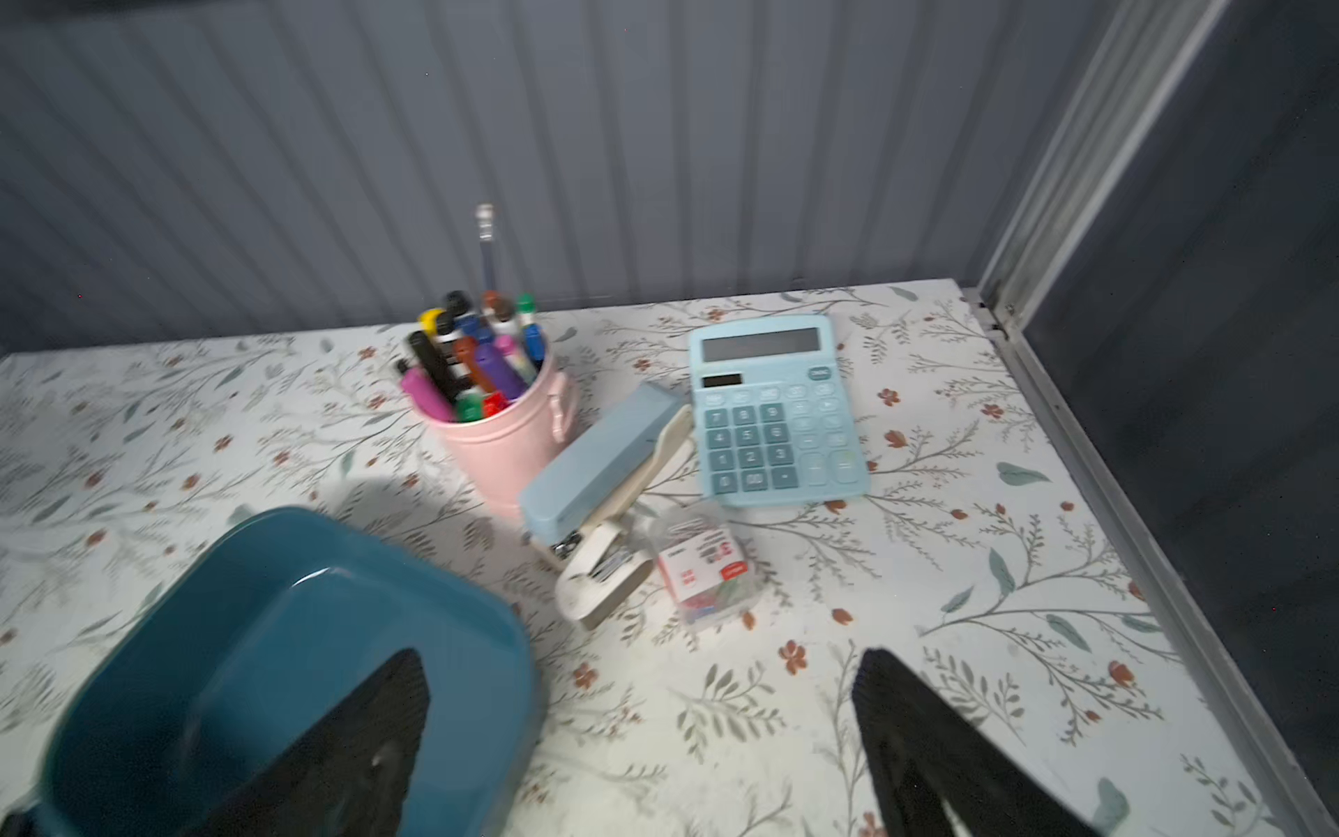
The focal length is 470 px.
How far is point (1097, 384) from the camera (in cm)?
37.6
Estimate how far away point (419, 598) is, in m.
0.322
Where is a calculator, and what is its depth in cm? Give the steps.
Location: (774, 425)
Endpoints: (762, 318), (788, 503)
Apparent size = √((788 - 762)² + (503 - 318)²) = 187 px
Real size ≈ 14.5 cm
Depth = focal length × real size / apparent size = 470 × 14.5 / 187 = 36.4 cm
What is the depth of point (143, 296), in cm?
52.3
